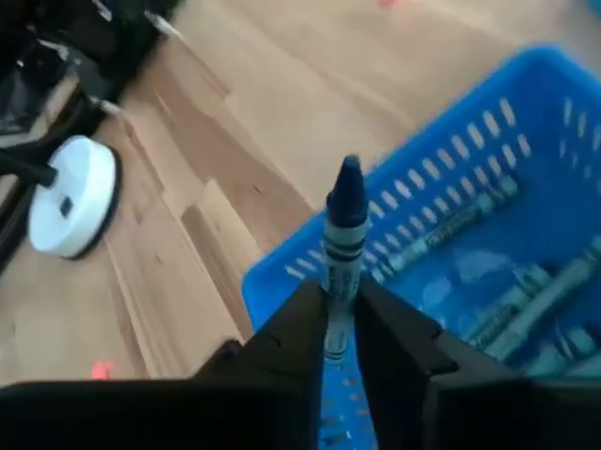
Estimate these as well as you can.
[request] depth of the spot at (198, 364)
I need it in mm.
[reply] Roughly 271 mm.
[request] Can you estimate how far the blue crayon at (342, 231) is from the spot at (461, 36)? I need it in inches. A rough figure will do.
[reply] Roughly 7 in.
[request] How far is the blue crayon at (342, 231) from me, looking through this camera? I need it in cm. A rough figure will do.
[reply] Roughly 8 cm.
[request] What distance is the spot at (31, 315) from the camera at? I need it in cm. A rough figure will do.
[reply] Roughly 44 cm.
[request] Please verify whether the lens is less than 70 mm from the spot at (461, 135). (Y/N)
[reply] N.
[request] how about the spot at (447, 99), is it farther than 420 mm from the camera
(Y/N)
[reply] N.
